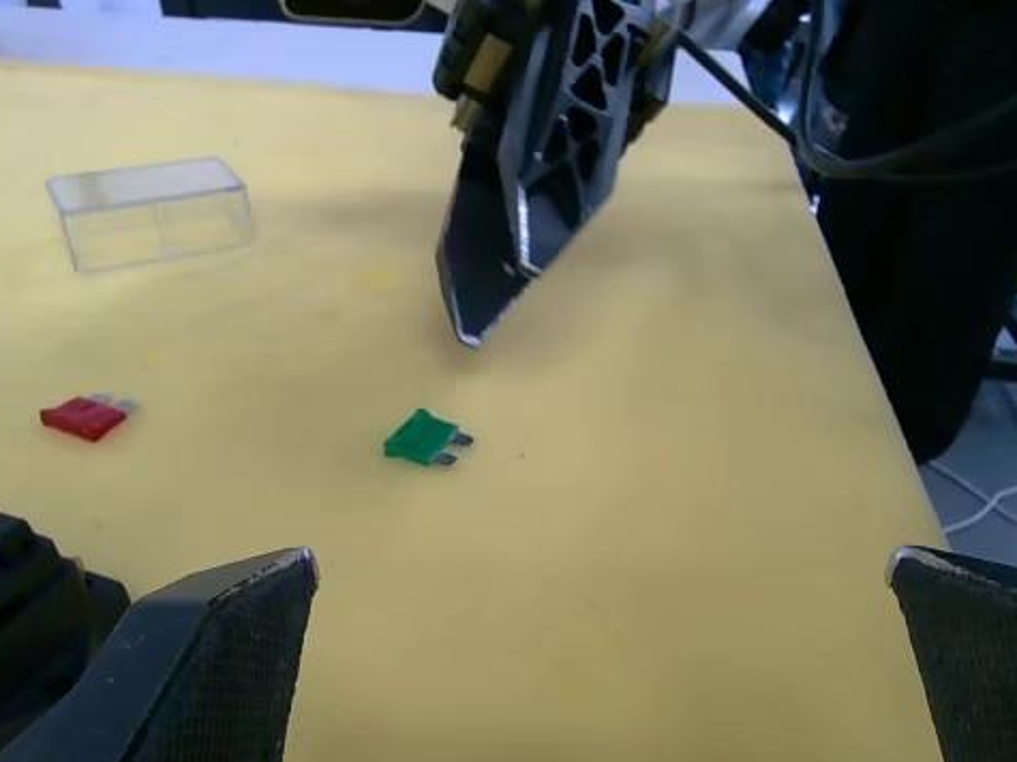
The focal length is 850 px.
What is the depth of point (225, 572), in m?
0.088
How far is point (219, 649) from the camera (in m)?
0.072
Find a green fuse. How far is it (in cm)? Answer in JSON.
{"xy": [422, 437], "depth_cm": 22.3}
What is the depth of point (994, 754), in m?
0.079
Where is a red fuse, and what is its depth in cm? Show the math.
Pixel: (84, 416)
Endpoints: (48, 427), (128, 411)
Size in pixels = sqrt((128 - 48)^2 + (427 - 411)^2) = 82 px
Actual size ≈ 2.1 cm
Depth = focal length * actual size / size in pixels = 850 * 2.1 / 82 = 21.8 cm
